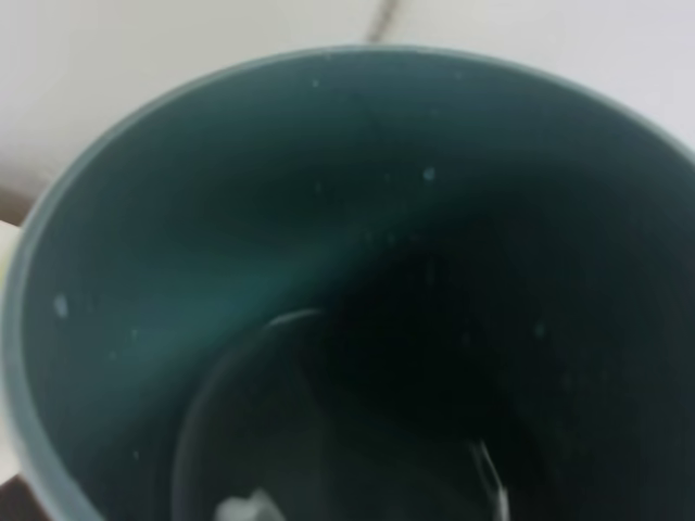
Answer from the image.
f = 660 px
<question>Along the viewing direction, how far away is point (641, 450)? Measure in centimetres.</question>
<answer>9</answer>
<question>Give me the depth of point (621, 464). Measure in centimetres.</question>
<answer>10</answer>
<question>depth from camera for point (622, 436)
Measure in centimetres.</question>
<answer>10</answer>
